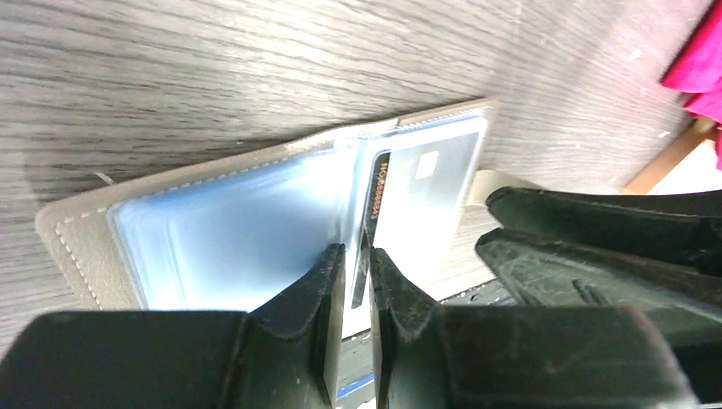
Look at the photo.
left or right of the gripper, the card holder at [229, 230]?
left
